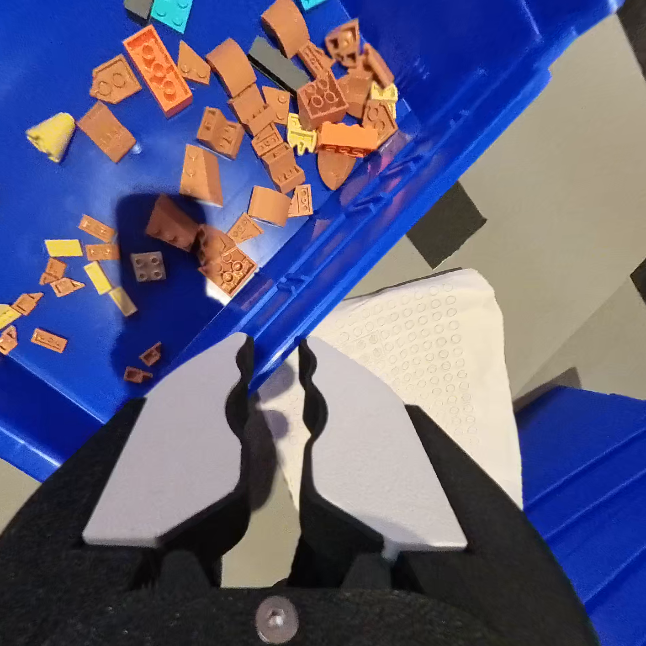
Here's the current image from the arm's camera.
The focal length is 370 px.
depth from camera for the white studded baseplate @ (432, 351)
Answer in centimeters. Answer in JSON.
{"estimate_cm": 25.5}
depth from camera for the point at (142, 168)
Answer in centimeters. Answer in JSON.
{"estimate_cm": 19.2}
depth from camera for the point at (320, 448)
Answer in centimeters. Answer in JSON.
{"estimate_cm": 8.0}
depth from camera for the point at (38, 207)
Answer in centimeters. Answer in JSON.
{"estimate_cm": 17.7}
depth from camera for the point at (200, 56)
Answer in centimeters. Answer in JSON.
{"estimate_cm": 19.8}
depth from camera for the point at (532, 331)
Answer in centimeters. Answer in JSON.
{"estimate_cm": 30.1}
